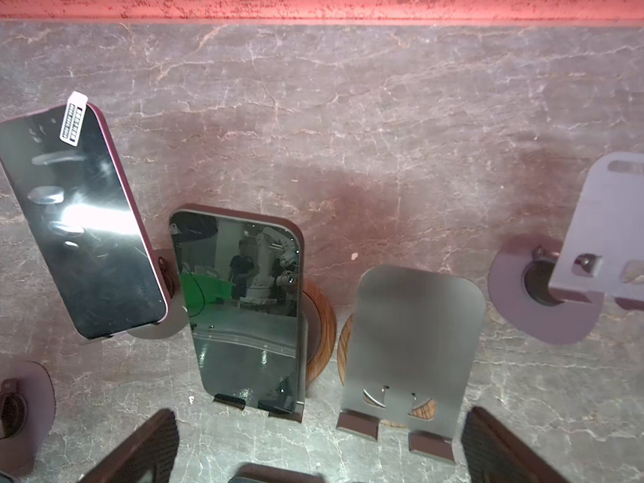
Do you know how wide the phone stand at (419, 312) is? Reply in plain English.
That'd be about 67 millimetres.
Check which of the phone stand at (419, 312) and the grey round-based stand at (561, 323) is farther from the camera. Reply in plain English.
the grey round-based stand
